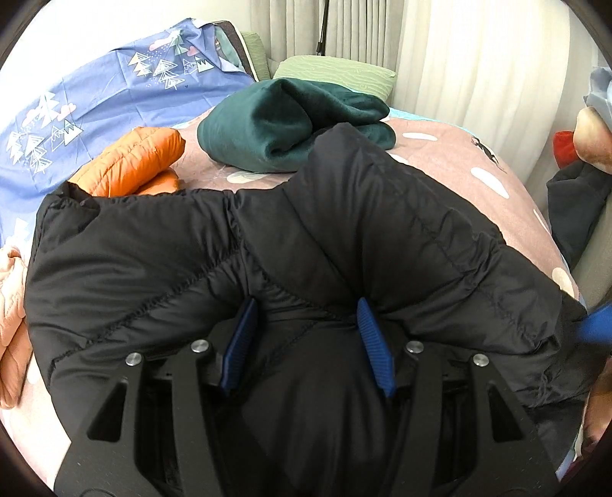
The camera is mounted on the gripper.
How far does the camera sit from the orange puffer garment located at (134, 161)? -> 19.9 cm
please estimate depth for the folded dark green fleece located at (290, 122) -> 24.0 cm
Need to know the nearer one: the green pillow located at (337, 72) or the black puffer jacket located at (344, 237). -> the black puffer jacket
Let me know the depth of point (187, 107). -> 69.3 cm
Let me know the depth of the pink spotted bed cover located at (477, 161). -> 31.0 cm
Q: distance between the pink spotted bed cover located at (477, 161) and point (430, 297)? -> 35.7 cm
